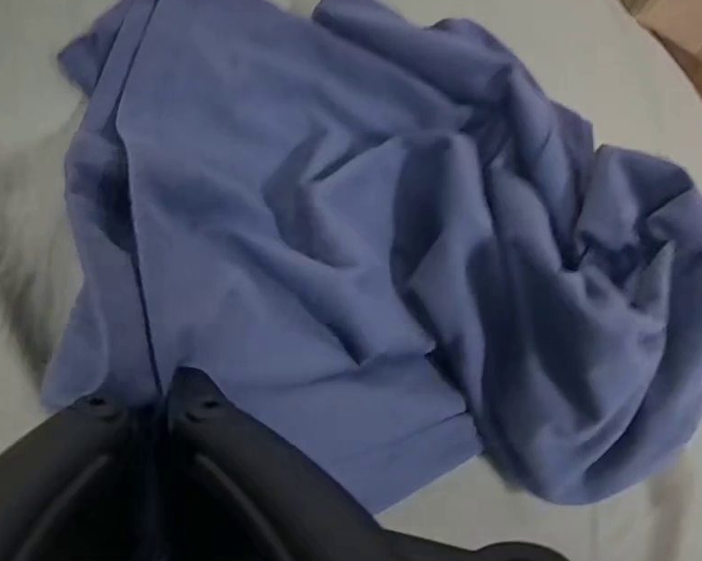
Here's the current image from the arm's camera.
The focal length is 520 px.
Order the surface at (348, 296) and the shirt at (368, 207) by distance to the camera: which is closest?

That's the surface at (348, 296).

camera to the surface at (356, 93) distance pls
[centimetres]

About 25.5 cm.

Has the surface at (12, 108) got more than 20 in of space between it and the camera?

no

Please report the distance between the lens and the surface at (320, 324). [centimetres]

The depth is 19.8 cm.

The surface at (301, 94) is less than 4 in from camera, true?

no

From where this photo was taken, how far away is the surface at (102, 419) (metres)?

Maybe 0.086 m.

